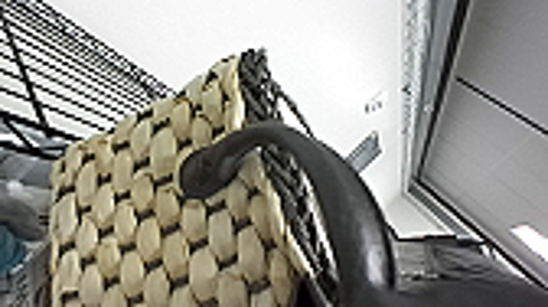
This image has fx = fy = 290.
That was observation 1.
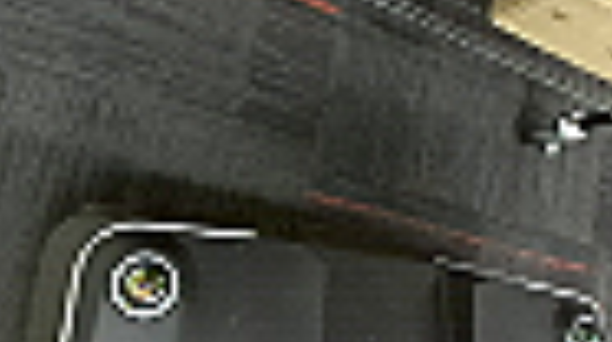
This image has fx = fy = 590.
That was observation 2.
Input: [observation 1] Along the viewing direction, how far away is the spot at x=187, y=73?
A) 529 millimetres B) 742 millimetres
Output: B
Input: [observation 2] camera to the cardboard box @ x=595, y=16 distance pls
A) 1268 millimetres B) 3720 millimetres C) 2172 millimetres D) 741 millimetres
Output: D
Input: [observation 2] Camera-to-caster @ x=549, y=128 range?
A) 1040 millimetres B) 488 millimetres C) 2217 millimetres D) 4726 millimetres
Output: A
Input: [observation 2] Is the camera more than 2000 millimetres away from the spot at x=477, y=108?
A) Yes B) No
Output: B
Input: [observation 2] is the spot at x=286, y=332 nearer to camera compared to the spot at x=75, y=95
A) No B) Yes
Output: B
